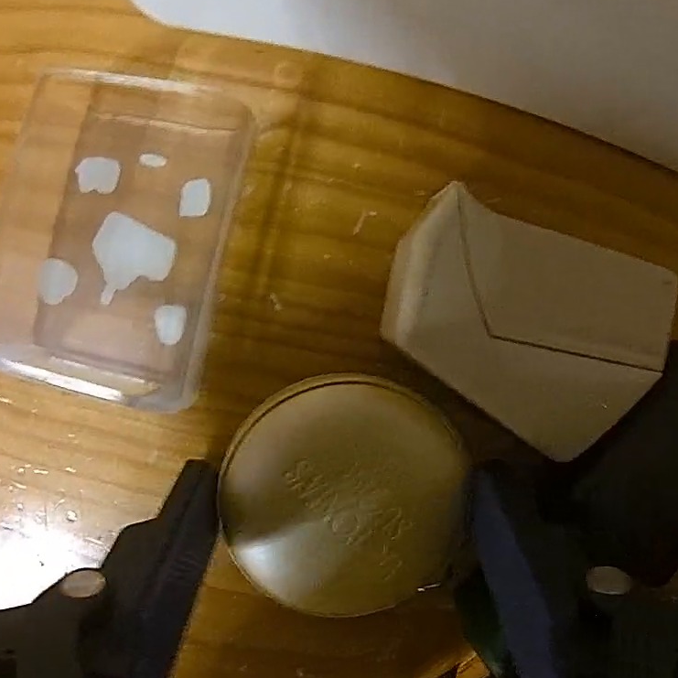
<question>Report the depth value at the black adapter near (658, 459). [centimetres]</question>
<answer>10 centimetres</answer>
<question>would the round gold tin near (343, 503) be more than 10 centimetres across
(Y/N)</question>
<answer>N</answer>
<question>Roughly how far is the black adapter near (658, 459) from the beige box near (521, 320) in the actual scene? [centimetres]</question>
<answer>5 centimetres</answer>
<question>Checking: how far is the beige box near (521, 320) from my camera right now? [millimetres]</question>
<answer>101 millimetres</answer>
